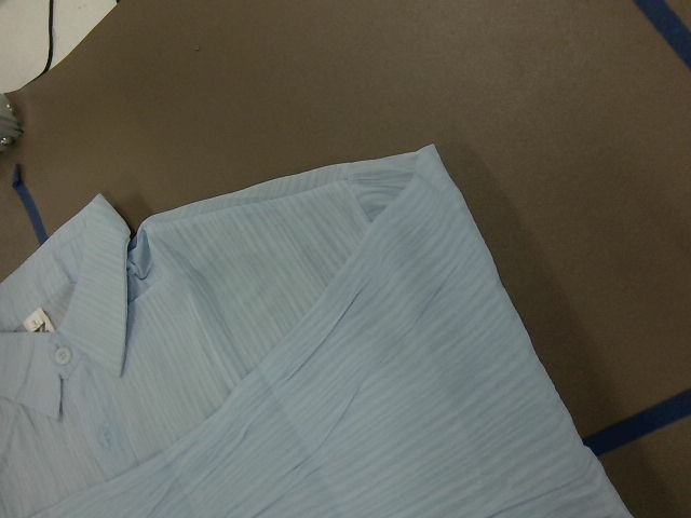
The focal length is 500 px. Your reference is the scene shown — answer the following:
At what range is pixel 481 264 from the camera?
0.245m

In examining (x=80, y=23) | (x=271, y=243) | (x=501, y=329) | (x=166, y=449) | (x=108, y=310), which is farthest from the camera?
(x=80, y=23)

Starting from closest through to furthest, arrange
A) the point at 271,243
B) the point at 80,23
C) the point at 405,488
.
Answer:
the point at 405,488
the point at 271,243
the point at 80,23

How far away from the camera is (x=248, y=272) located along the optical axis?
0.311 m

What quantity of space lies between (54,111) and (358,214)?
0.267 meters

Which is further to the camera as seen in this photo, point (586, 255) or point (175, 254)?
point (175, 254)

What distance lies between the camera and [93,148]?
367mm

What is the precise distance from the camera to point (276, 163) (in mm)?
310

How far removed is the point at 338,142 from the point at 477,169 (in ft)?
0.273

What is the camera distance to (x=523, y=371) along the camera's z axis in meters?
0.234

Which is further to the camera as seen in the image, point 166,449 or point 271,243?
point 166,449

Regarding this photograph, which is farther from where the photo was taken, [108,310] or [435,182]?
[108,310]

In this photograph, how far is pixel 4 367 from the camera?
1.263 feet

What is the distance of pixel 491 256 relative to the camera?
247mm

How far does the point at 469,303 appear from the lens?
0.249 m

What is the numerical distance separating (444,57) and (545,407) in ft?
0.618

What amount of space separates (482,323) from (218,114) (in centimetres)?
21.3

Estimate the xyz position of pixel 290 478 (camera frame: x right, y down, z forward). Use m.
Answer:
(-0.032, 0.128, 0.289)

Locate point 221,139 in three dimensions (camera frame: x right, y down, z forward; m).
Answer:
(-0.082, -0.077, 0.326)

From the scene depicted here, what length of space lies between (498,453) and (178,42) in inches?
12.77

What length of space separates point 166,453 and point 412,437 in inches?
6.61

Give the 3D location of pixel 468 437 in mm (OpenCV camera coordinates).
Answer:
(60, 90, 249)

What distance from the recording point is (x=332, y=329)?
287mm
